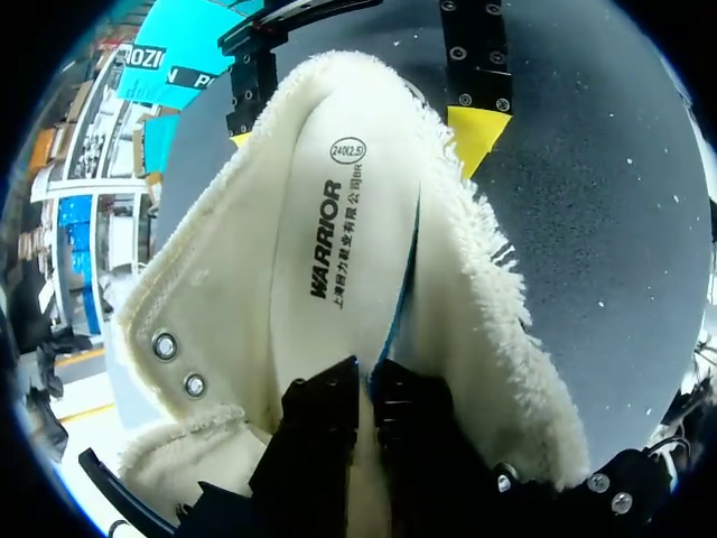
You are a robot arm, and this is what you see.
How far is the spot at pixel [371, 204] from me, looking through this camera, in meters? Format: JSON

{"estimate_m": 0.087}

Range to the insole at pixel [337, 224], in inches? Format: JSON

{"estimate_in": 3.6}

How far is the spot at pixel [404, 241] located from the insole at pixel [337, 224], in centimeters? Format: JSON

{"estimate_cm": 2.8}

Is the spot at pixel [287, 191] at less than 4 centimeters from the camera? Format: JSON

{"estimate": false}

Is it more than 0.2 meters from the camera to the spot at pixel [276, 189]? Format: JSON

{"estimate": false}

